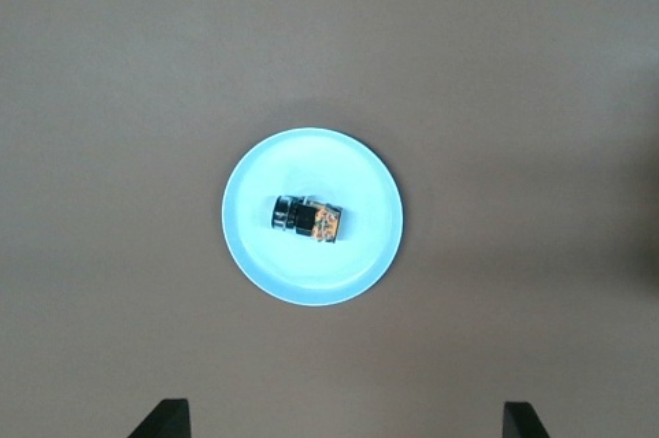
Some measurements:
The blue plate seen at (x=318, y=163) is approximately 18.6cm in width.
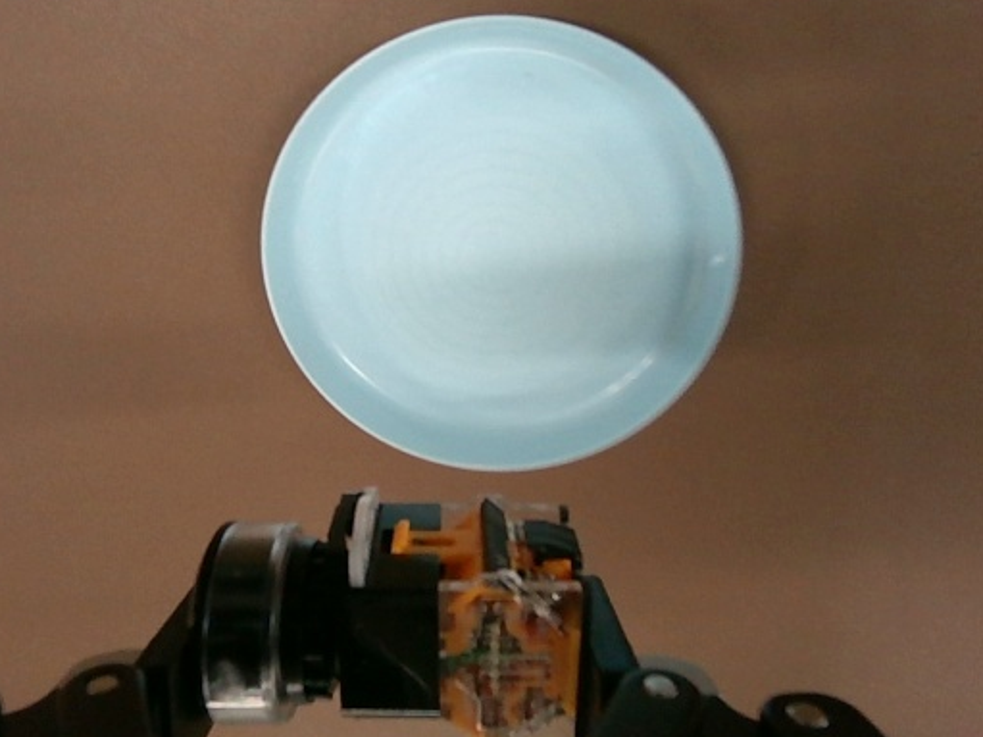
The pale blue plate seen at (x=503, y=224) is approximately 18.5cm in width.
